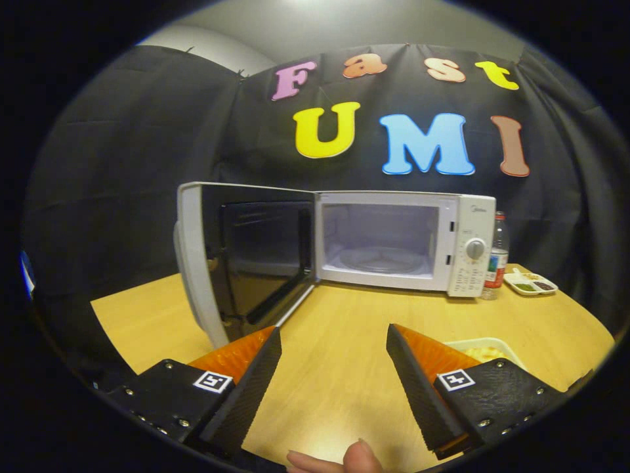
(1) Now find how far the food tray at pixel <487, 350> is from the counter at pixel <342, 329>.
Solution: Roughly 23.8 cm in a straight line.
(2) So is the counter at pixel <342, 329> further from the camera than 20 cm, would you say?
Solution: yes
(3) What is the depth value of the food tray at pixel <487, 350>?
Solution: 18.1 cm.
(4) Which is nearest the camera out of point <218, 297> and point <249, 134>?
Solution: Should be point <218, 297>.
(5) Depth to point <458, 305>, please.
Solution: Roughly 34.7 cm from the viewpoint.
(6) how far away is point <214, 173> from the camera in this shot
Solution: It's about 104.2 cm away.
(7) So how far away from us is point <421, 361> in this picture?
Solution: 8.3 cm from the camera.
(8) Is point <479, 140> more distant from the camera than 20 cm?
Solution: yes
